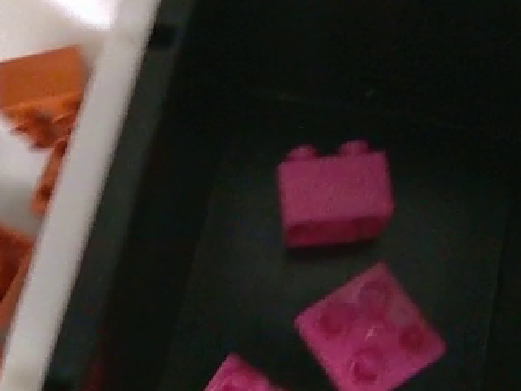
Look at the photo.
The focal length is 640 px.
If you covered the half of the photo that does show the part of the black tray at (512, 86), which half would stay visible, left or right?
Left
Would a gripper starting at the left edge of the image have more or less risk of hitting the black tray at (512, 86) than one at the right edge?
Less
